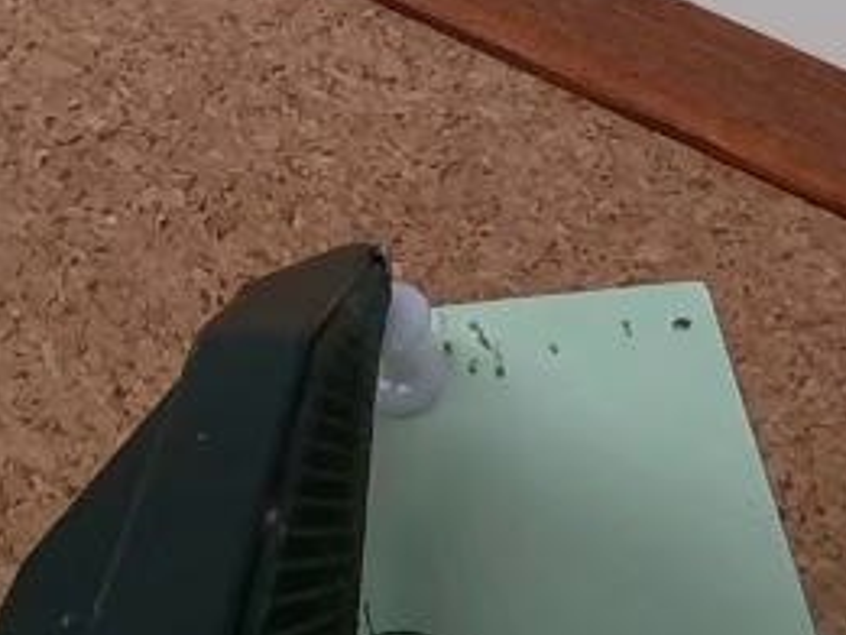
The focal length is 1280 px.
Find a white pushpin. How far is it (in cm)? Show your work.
Location: (416, 364)
Edges: (408, 412), (423, 296)
Apparent size = √((423 − 408)² + (412 − 296)²) = 117 px
Physical size ≈ 1.0 cm
Depth = focal length × physical size / apparent size = 1280 × 1.0 / 117 = 10.9 cm
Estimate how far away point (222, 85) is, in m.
0.13
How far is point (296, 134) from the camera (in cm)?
13.0
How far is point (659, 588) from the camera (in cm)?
10.6
